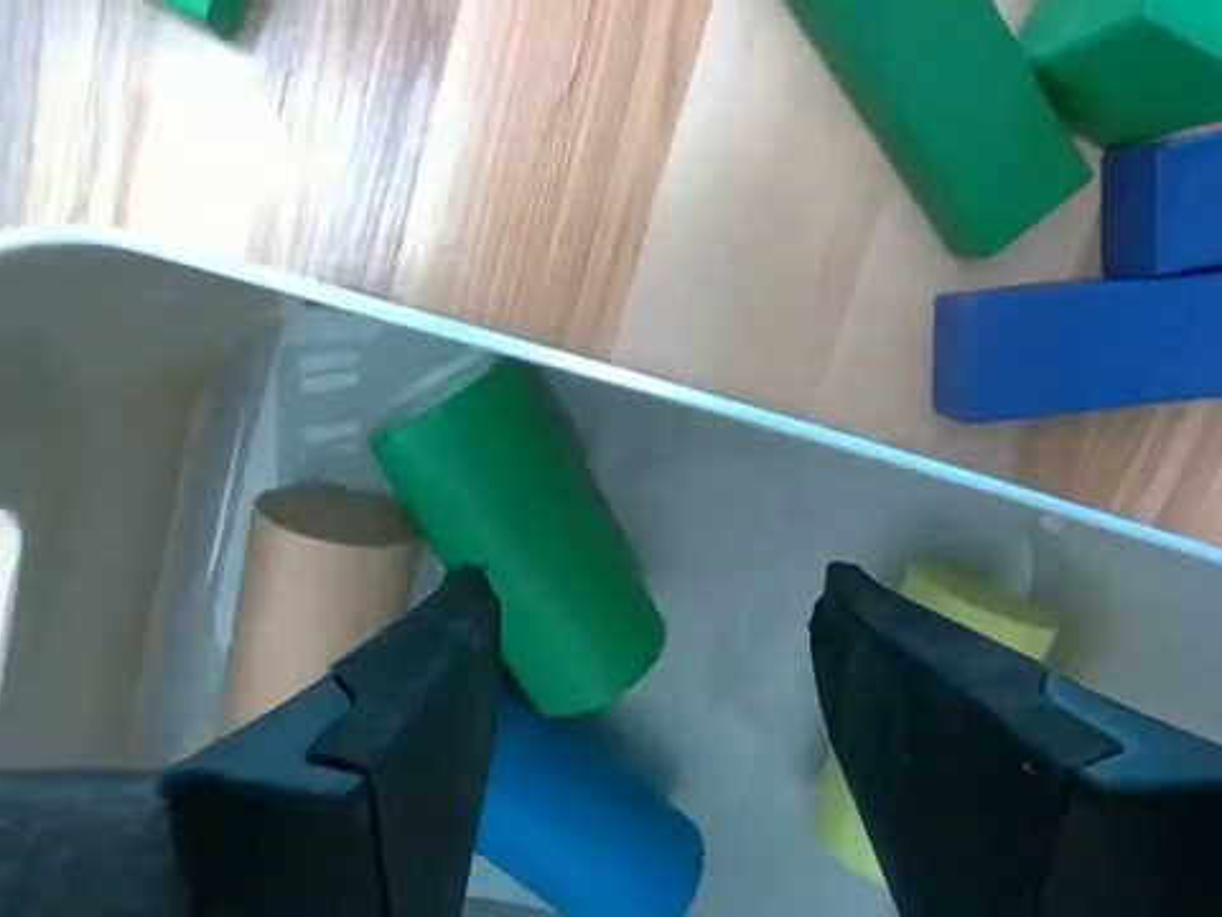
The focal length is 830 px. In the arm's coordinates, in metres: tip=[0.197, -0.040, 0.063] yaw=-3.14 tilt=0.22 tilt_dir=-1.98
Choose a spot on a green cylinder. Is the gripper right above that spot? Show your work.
Green cylinder: pixel (500, 495)
Going straight down, the gripper lands at: (612, 536)
Error right in the image ≈ -0.021 m
Error up in the image ≈ 0.009 m
Image right, in the arm's axes = (cos(yaw), sin(yaw)) = (cos(-3.14), sin(-3.14)) = (-1.000, -0.002)
Image up, in the arm's axes = (-sin(yaw), cos(yaw)) = (0.002, -1.000)
Move = error right × image right + error up × image up = -0.021 × (-1.000, -0.002) + 0.009 × (0.002, -1.000) = (0.021, -0.009) m
Goal = tip + move = (0.197, -0.040) + (0.021, -0.009) = (0.218, -0.049) m
Length of the move = √(0.021² + (-0.009)²) = 0.023 m
Lined up (within 0.02 m)? 0.023 ≥ 0.02, so no
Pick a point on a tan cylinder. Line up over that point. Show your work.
Tan cylinder: pixel (334, 543)
Going straight down, the gripper lands at: (612, 536)
Error right in the image ≈ -0.048 m
Error up in the image ≈ 0.002 m
Image right, in the arm's axes = (cos(yaw), sin(yaw)) = (cos(-3.14), sin(-3.14)) = (-1.000, -0.002)
Image up, in the arm's axes = (-sin(yaw), cos(yaw)) = (0.002, -1.000)
Move = error right × image right + error up × image up = -0.048 × (-1.000, -0.002) + 0.002 × (0.002, -1.000) = (0.048, -0.002) m
Goal = tip + move = (0.197, -0.040) + (0.048, -0.002) = (0.245, -0.042) m
Length of the move = √(0.048² + (-0.002)²) = 0.048 m
Lined up already (within 0.02 m)? 0.048 ≥ 0.02, so no
